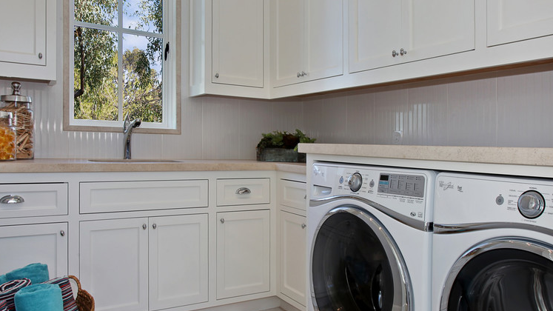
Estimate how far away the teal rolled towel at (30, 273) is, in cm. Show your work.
Endpoints: (5, 278), (48, 271)
Real span ~ 17.5 cm
Span in the image = sqrt((48 - 5)**2 + (278 - 271)**2) = 44 px
Focal length ~ 460 px
Distance = focal length * real span / span in the image = 460 * 17.5 / 44 = 183.0 cm
